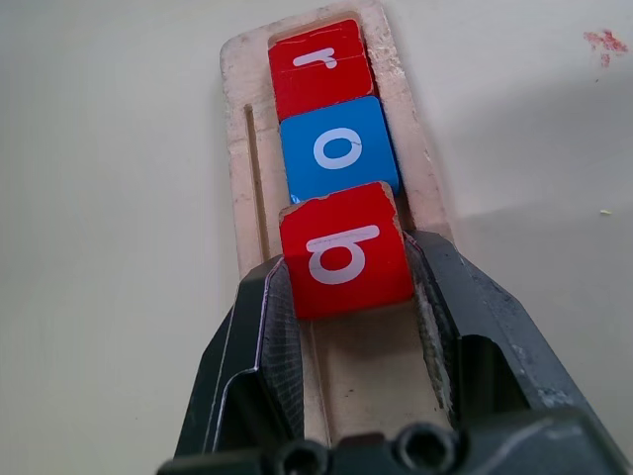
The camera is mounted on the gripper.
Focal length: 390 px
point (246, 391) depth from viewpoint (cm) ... 6.3
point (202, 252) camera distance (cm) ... 12.4
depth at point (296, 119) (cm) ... 12.0
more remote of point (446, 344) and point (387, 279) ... point (387, 279)
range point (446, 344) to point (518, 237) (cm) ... 5.4
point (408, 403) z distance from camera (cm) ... 9.7
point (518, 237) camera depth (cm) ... 10.3
